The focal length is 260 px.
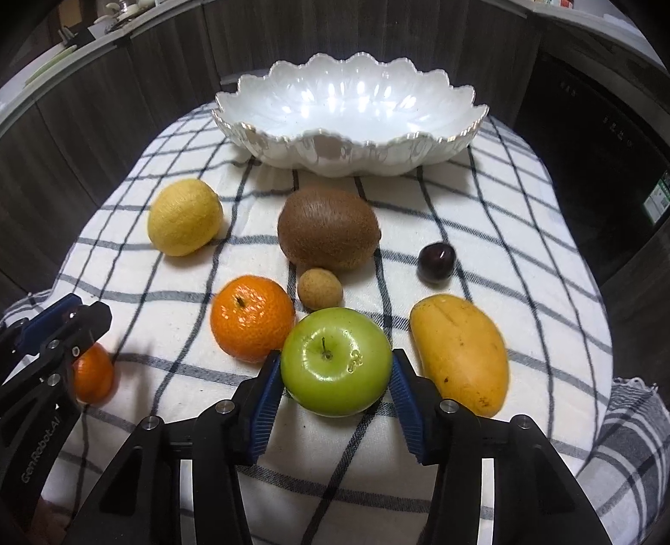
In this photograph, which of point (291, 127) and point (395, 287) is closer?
point (395, 287)

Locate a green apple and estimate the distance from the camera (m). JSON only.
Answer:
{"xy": [336, 360], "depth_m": 0.095}

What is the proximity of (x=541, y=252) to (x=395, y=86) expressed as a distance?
0.936 ft

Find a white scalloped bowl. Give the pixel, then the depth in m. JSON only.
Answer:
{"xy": [349, 120], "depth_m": 0.288}

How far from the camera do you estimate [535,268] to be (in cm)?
17.6

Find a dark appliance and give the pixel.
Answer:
(590,141)

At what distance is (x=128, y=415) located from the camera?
0.386ft

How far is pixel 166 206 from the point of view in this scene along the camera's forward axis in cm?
15.2

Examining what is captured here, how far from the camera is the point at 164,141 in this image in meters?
0.316

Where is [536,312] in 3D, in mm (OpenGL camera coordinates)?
(152, -28, -155)

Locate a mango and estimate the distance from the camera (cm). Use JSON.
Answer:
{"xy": [461, 352], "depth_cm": 11.2}

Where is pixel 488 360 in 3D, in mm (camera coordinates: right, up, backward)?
(74, -41, -107)

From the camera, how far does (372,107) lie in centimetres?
30.8

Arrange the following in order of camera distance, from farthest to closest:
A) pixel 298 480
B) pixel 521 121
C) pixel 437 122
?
pixel 521 121 → pixel 437 122 → pixel 298 480

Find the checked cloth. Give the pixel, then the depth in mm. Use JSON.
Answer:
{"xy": [482, 214], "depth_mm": 208}

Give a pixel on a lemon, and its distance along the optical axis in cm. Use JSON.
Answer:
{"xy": [184, 217], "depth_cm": 15.5}

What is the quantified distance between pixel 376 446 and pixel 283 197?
0.201 meters

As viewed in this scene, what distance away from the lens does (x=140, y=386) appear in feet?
0.429

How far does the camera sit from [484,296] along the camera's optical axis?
6.48 inches

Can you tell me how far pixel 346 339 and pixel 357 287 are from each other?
7.4 cm

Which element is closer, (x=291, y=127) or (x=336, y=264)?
(x=336, y=264)

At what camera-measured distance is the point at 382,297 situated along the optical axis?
16.7 centimetres

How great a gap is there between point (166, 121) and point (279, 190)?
105.0 centimetres
